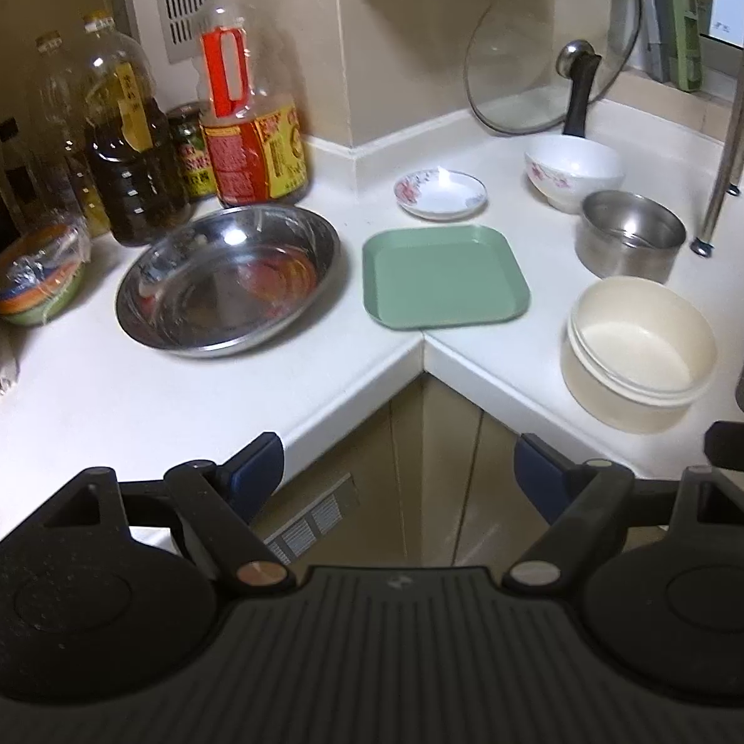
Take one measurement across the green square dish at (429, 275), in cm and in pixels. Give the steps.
True size ≈ 14.0 cm
Edges: (363, 281), (520, 272)
Apparent size = √((520 − 363)² + (281 − 272)²) = 157 px
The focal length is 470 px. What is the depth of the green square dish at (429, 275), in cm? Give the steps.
Distance from the camera = focal length × true size / apparent size = 470 × 14.0 / 157 = 41.9 cm
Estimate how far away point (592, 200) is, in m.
0.44
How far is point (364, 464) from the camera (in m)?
0.45
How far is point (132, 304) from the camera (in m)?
0.37
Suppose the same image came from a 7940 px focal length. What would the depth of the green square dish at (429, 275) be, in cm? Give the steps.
Distance from the camera = focal length × true size / apparent size = 7940 × 14.0 / 157 = 708.0 cm
